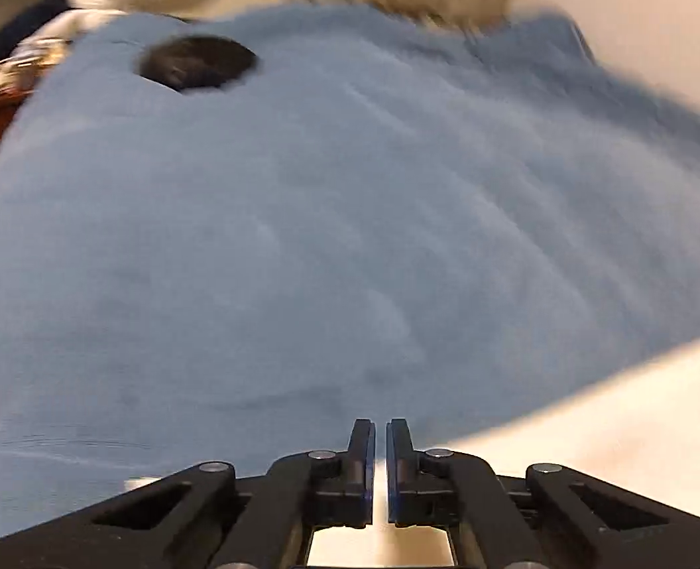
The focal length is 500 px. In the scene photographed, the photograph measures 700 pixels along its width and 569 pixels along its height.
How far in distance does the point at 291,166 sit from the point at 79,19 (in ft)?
4.477

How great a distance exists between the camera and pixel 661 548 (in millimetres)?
55

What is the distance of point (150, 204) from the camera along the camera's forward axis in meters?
0.430

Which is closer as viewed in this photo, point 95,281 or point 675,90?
point 95,281

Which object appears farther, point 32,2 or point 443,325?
point 32,2

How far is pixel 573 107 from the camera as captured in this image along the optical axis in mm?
1049

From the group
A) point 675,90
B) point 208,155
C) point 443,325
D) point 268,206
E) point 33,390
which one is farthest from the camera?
point 675,90

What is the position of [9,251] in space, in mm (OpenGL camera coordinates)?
(-289, 33, -345)

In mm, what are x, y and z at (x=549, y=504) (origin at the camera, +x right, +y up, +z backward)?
(36, -40, -79)

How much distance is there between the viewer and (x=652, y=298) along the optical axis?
316 millimetres

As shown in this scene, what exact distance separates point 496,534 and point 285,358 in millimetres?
226

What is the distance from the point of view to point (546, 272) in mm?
345

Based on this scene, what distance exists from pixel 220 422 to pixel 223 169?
330mm

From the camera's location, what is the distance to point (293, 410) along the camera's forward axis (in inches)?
10.03

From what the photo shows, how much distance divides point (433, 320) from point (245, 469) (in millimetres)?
152

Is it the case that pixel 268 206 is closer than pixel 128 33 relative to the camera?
Yes

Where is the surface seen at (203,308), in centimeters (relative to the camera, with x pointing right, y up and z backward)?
(-9.8, -1.5, -32.0)

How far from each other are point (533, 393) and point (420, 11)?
1776 millimetres

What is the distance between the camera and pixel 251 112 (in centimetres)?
69.3

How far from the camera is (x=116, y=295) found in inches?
12.53

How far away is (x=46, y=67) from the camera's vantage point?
1262 mm

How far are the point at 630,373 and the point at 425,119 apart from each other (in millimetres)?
423

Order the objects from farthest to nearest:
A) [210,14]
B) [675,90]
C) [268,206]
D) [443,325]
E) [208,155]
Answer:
[210,14]
[675,90]
[208,155]
[268,206]
[443,325]
